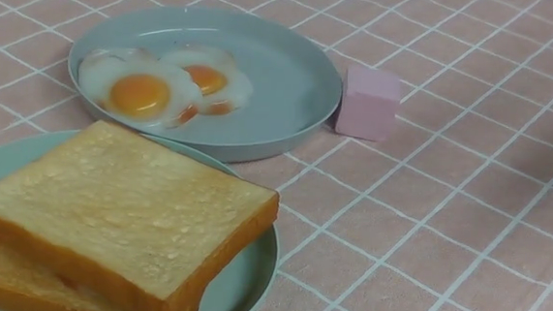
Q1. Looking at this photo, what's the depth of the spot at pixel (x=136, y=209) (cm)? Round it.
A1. 43 cm.

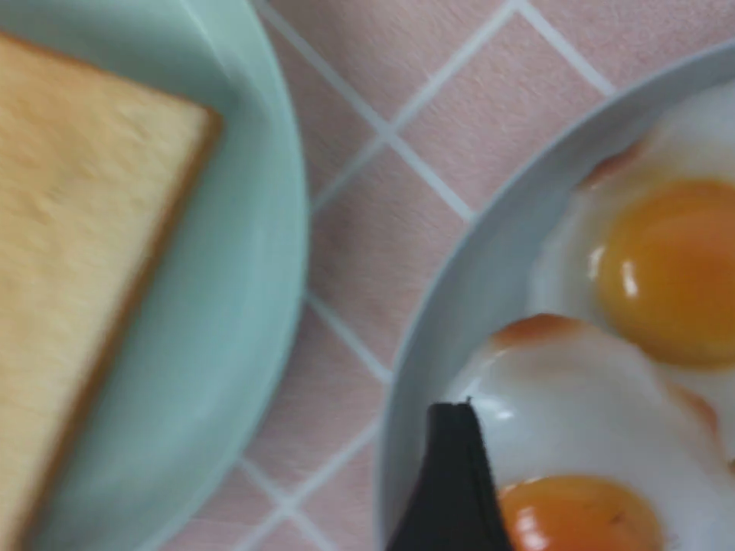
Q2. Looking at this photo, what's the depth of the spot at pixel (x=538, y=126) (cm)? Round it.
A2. 17 cm.

